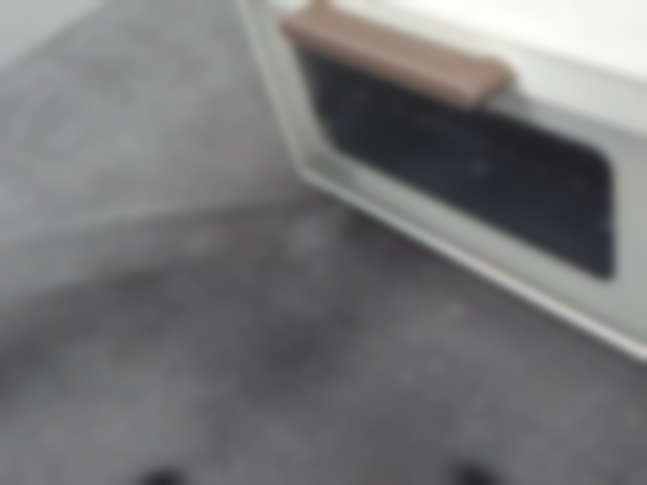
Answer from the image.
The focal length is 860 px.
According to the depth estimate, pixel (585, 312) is 47cm from the camera.
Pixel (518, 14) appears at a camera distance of 38cm.
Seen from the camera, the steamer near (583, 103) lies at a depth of 36cm.
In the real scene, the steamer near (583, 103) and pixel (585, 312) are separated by 15cm, point to point.
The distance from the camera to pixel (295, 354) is 54cm.
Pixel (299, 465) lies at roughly 48cm from the camera.
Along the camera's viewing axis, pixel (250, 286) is 59cm out.
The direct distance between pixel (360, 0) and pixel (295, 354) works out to 22cm.
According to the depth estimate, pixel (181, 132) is 74cm from the camera.
